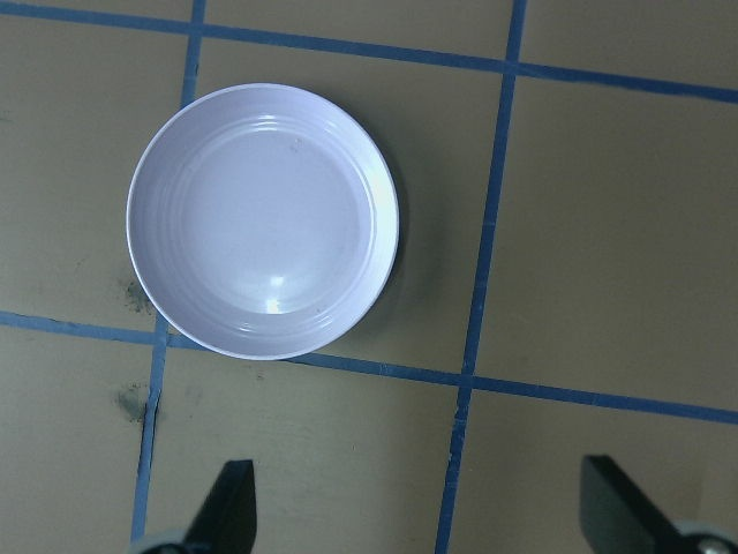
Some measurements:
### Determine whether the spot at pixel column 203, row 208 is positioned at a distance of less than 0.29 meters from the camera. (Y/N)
N

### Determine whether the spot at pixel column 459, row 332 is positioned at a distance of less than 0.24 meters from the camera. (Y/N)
N

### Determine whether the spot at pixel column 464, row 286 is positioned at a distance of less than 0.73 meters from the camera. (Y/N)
Y

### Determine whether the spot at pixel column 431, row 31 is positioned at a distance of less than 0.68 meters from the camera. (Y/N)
Y

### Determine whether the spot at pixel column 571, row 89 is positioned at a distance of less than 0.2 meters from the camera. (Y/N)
N

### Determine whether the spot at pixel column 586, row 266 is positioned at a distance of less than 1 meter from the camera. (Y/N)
Y

